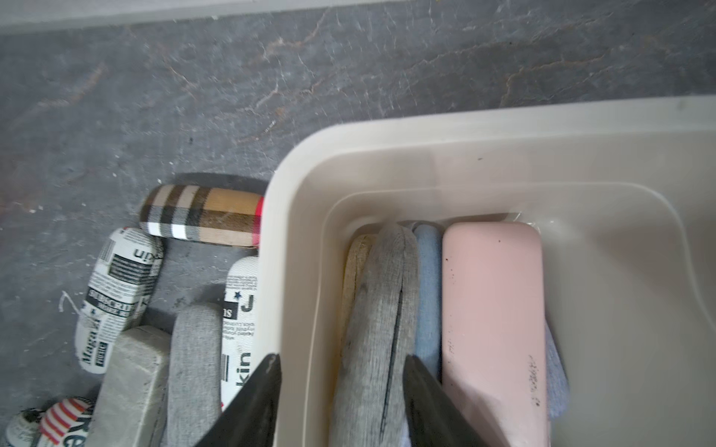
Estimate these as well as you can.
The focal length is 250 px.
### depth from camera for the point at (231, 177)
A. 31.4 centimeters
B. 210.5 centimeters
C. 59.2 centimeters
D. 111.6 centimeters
A

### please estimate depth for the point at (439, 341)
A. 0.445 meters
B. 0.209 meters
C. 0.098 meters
B

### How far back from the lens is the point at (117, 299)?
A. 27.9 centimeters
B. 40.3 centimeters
A

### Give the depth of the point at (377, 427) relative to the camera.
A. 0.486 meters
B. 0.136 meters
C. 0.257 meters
B

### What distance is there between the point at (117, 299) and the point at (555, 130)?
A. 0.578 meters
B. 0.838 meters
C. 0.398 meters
C

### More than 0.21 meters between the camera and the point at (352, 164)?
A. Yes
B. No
B

